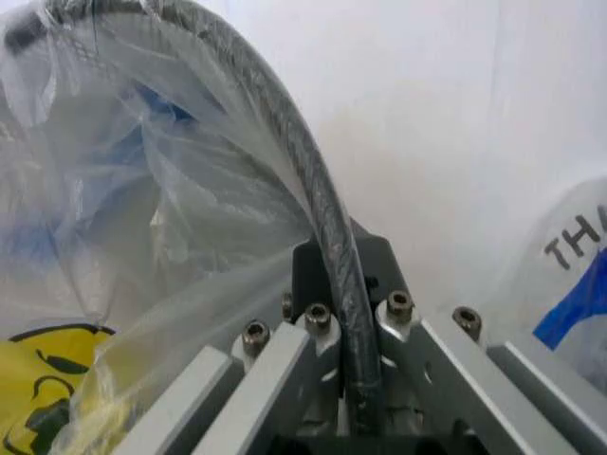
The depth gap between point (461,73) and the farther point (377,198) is 0.06 metres.
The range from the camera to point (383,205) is 0.39 metres.
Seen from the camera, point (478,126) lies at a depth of 0.34 metres.
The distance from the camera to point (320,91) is 0.35 metres.
